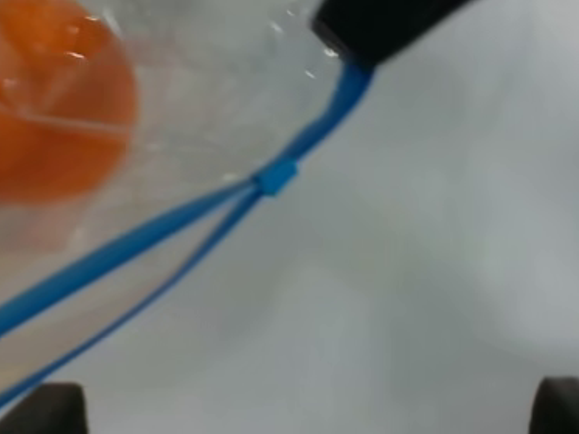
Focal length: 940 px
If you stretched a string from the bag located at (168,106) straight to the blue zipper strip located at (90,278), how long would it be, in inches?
3 inches

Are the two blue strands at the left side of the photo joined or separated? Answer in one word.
Separated

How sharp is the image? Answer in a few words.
Soft and rather blurry

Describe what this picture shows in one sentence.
A clear plastic bag with a blue zipper strip and something round and orange in it lies on a pale surface, with dark gripper parts at the edges of the view.

